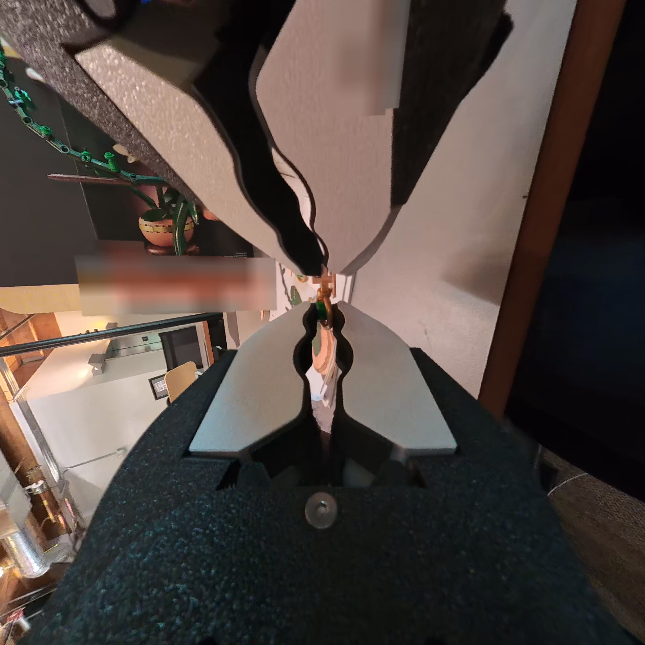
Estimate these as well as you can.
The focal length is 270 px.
From where this photo was taken, how far away is the spot at x=390, y=302? Tell me briefly.
Answer: 17 centimeters.
From where this photo was taken, how far away is the spot at x=605, y=185? Tell me briefly.
Answer: 13 centimeters.
From where this photo was taken, how far away is the spot at x=546, y=608? Tell me briefly.
Answer: 4 centimeters.
From where this photo was taken, how far away is the spot at x=264, y=211? Tell me briefly.
Answer: 8 centimeters.
